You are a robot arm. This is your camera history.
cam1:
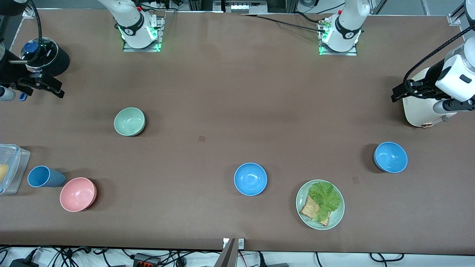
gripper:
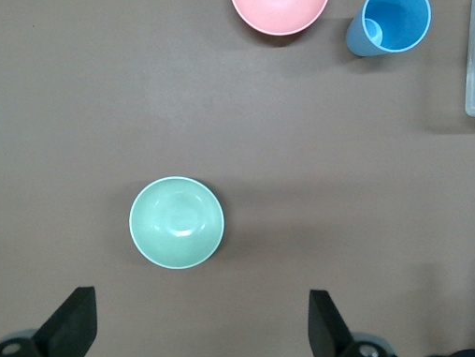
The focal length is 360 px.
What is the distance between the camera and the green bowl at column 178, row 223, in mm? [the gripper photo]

565mm, roughly.

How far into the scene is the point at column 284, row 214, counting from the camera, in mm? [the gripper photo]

The point at column 284, row 214 sits about 574mm away.

